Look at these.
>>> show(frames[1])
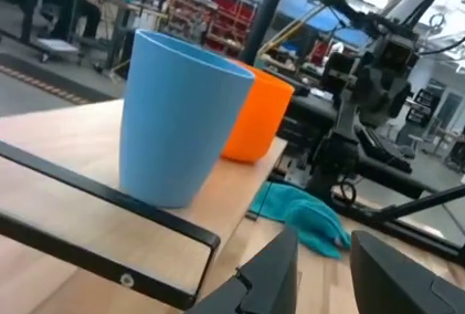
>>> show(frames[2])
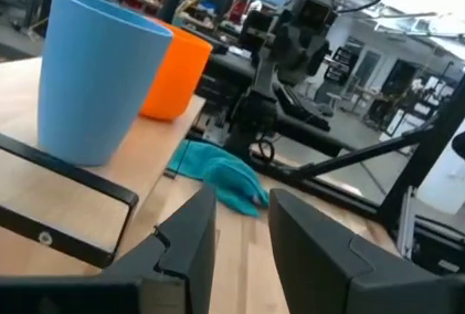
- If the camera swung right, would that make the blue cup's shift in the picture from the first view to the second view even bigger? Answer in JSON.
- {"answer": "yes"}
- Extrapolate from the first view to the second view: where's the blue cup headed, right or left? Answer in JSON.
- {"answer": "left"}
